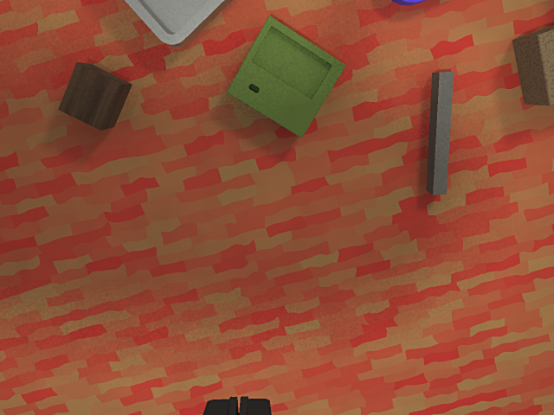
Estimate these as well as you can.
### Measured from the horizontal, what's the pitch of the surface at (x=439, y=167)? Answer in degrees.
2

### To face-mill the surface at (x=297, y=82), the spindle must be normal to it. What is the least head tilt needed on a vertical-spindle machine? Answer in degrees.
1

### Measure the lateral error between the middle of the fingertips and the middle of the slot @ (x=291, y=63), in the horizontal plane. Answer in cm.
9.8

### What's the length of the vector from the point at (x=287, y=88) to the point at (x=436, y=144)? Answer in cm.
13.4

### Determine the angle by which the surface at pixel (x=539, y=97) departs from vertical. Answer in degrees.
0

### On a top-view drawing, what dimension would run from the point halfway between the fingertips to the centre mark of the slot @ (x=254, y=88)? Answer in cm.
7.6

